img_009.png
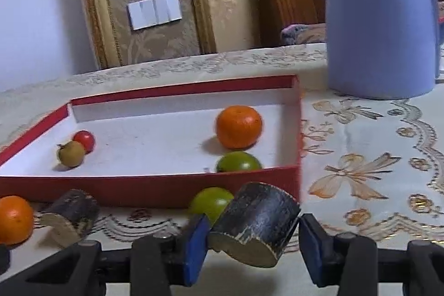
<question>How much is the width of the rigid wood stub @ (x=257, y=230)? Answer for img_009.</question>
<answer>I'd say 2.9cm.</answer>
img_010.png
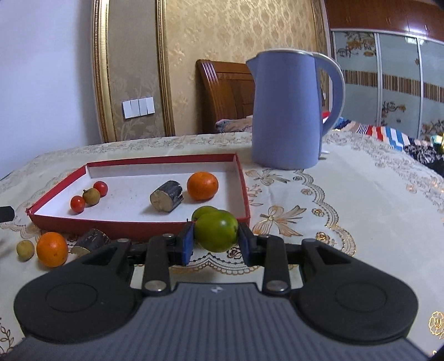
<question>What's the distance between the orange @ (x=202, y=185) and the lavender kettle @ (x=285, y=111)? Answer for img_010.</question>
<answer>That's roughly 21.1cm.</answer>
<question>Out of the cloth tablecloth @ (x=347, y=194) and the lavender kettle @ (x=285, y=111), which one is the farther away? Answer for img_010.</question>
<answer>The lavender kettle, by depth.</answer>
